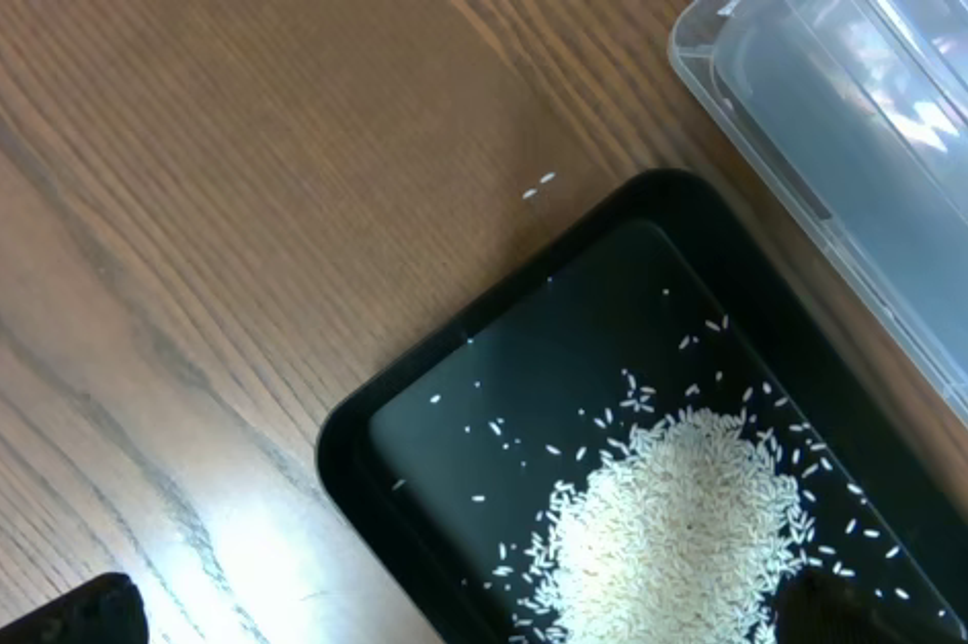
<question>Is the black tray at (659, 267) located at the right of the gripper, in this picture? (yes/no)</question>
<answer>yes</answer>
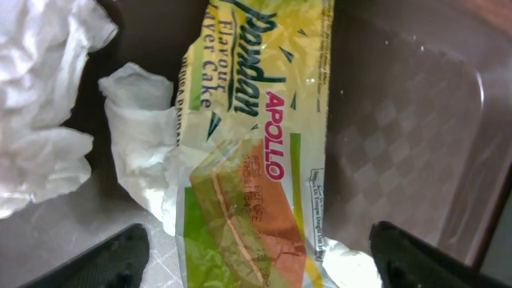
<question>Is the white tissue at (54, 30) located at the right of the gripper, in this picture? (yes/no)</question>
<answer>no</answer>
